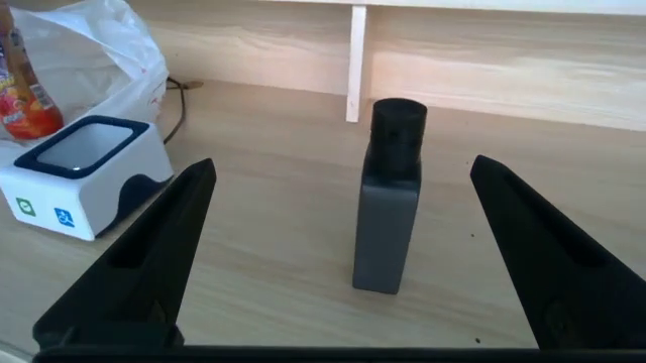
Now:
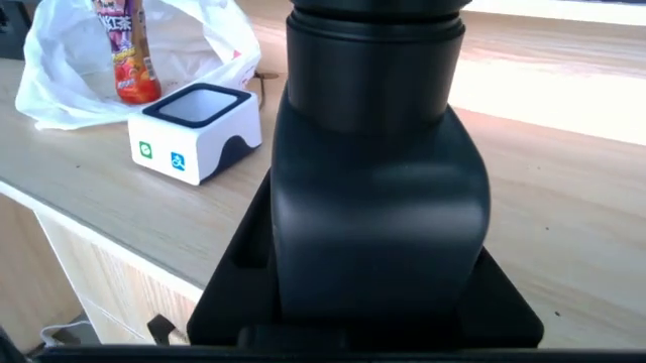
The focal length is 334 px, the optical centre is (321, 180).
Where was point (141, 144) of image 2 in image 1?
[19, 201]
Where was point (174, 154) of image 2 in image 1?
[58, 210]
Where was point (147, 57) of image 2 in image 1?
[36, 85]
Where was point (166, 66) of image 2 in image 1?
[70, 86]
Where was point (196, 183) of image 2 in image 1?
[90, 238]
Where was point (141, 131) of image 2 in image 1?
[15, 187]
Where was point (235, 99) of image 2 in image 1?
[131, 132]
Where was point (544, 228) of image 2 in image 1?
[469, 236]
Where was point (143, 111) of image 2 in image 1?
[15, 162]
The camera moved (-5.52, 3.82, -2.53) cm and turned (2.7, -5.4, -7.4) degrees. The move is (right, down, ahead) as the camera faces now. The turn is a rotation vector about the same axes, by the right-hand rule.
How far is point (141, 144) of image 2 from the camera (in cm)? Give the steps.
Same point in image 1: (19, 201)
Lens distortion: small
Corrected for the turn = (19, 201) rotated by (-2.7, 5.4, 7.4) degrees = (70, 180)
Parallax in x = 70 − 141 = -71 px
Pixels from centre = 70 − 321 = -251 px
Depth = (focal length × move right − pixels from centre × move ahead) / parallax = (334 × (-5.52) − (-251) × (-2.53)) / (-71) = (-1843.68 − 635.03) / (-71) = -2478.71 / (-71) = 34.9 cm
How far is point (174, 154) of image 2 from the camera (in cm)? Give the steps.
Same point in image 1: (58, 210)
Lens distortion: small
Corrected for the turn = (58, 210) rotated by (-2.7, 5.4, 7.4) degrees = (102, 193)
Parallax in x = 102 − 174 = -72 px
Pixels from centre = 102 − 321 = -219 px
Depth = (focal length × move right − pixels from centre × move ahead) / parallax = (334 × (-5.52) − (-219) × (-2.53)) / (-72) = (-1843.68 − 554.07) / (-72) = -2397.75 / (-72) = 33.3 cm
